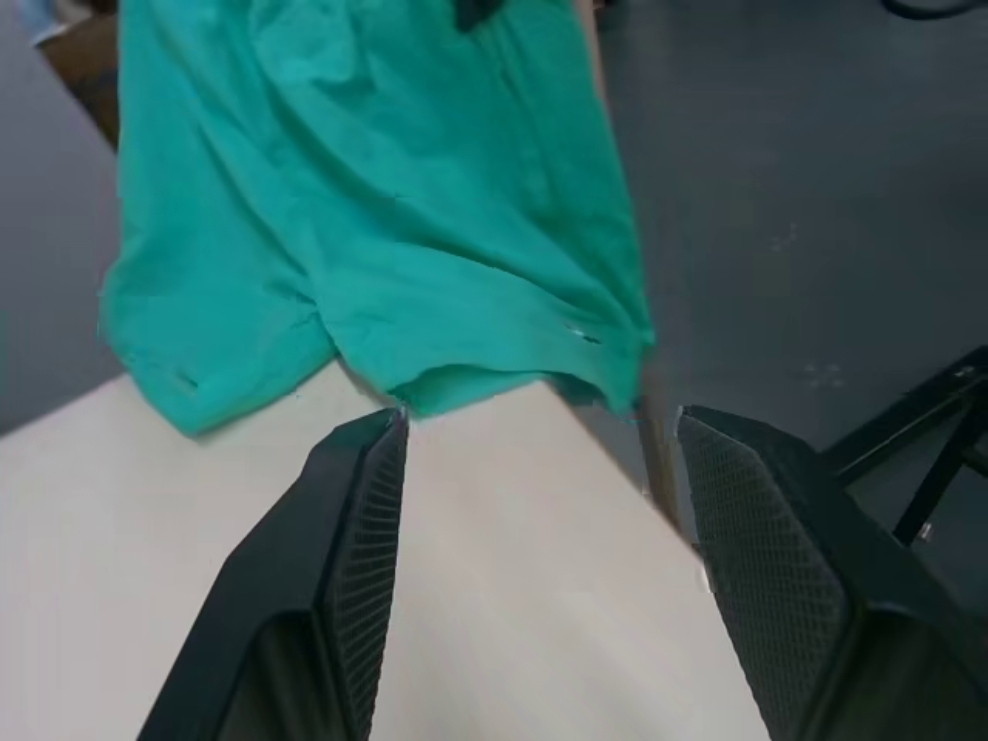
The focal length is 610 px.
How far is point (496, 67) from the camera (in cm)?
35.5
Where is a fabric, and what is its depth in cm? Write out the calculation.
Position in the image: (362, 181)
Endpoints: (122, 216), (630, 216)
Size in pixels = 630 − 122 = 508 px
Real size ≈ 31.4 cm
Distance from the camera = focal length × real size ÷ size in pixels = 610 × 31.4 ÷ 508 = 37.7 cm
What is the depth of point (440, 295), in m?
0.373
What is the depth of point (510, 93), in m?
0.361
